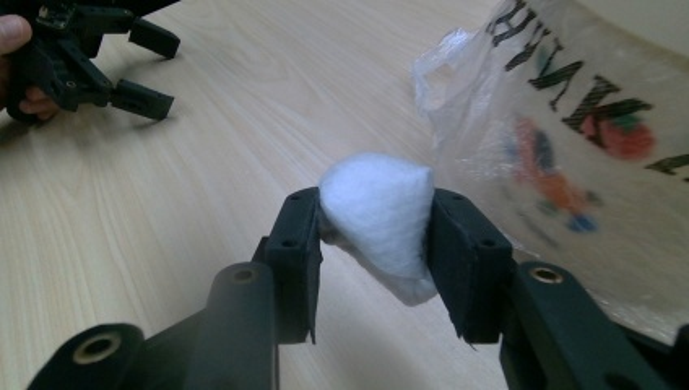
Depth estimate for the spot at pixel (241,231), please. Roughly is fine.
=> 218 mm
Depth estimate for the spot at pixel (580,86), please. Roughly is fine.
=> 106 mm
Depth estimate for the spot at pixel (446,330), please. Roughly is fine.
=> 169 mm
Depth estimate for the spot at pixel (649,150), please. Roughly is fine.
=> 100 mm
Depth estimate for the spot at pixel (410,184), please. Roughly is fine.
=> 93 mm
